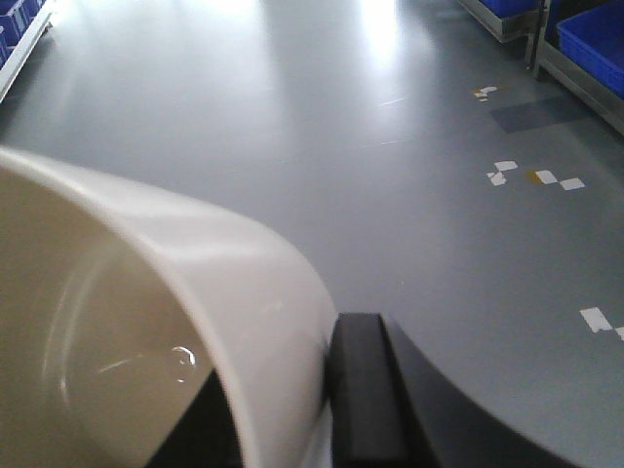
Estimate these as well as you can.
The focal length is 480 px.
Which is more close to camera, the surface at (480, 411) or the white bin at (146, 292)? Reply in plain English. The nearer to the camera, of the surface at (480, 411) and the white bin at (146, 292), is the surface at (480, 411).
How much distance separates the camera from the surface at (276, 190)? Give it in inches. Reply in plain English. Relative to the camera, the surface at (276, 190) sits at a depth of 67.2 in.
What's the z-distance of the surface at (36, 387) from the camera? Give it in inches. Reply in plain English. The estimated depth of the surface at (36, 387) from the camera is 6.4 in.
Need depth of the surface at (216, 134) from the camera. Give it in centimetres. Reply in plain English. Looking through the camera, the surface at (216, 134) is about 205.7 cm away.
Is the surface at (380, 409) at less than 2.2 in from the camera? no
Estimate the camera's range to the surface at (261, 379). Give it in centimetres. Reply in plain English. Along the camera's viewing axis, the surface at (261, 379) is 8.4 cm out.
